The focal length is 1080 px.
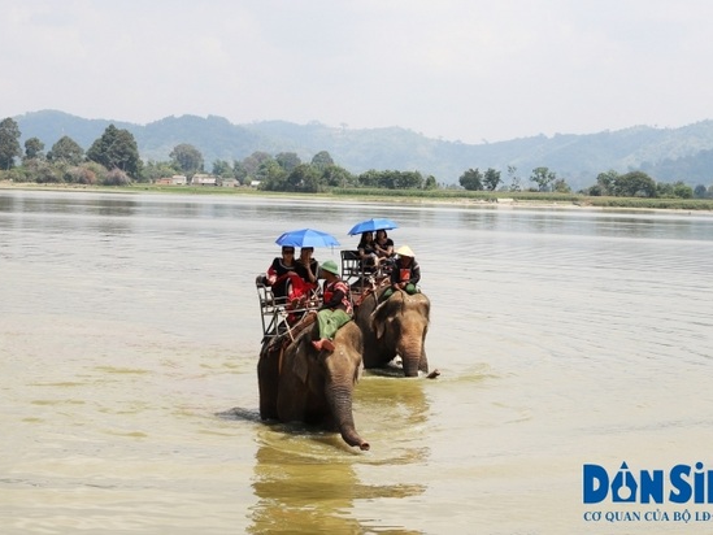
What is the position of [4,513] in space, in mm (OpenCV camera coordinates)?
(-3736, 2613, 11376)

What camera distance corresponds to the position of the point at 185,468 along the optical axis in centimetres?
1346

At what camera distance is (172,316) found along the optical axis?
26.9 m

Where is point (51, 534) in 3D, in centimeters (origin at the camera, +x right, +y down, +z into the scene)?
(-308, 269, 1081)

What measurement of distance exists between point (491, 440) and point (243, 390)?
5002 millimetres

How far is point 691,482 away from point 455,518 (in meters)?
3.83

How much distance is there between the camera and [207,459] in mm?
13947

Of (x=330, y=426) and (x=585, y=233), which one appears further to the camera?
(x=585, y=233)

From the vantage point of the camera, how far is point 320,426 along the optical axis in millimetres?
15453

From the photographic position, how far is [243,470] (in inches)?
531

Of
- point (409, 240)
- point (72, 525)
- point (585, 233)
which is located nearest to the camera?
point (72, 525)

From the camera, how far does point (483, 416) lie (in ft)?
56.5

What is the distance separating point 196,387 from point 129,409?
7.39 feet

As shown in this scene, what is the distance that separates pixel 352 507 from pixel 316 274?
4.78m

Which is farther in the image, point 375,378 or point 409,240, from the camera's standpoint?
point 409,240

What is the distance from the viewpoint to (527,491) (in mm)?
13105

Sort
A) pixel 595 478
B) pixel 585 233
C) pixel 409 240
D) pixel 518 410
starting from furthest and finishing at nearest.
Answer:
pixel 585 233
pixel 409 240
pixel 518 410
pixel 595 478

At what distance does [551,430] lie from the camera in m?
16.3

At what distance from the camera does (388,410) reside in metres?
17.3

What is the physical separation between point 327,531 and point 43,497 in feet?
10.7

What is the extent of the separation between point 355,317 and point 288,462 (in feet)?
23.9

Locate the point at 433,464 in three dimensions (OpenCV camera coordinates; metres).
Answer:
(1.00, 2.57, 14.13)

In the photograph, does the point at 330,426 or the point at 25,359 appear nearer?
the point at 330,426
